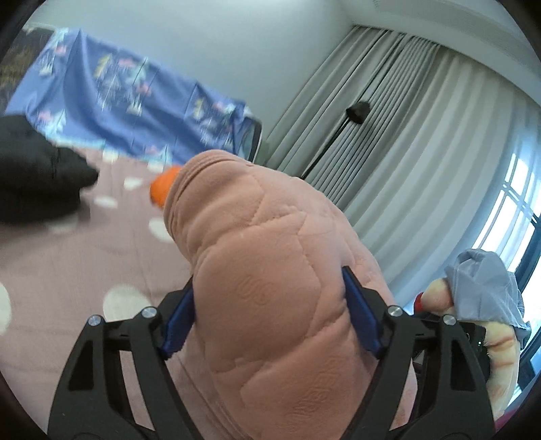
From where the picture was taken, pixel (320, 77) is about 145.5 cm away.
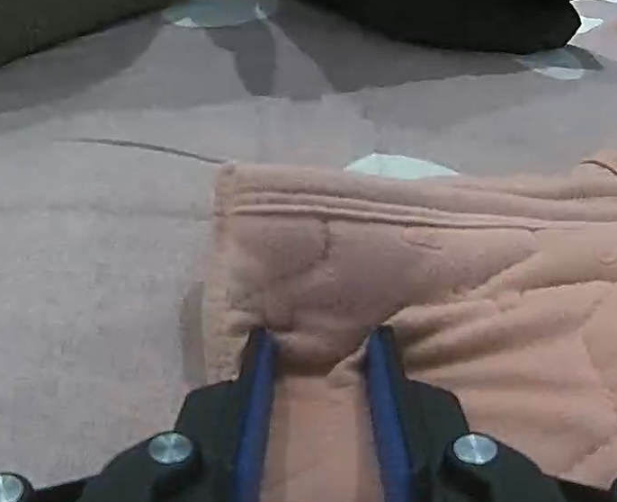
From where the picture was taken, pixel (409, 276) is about 12.8 cm away.
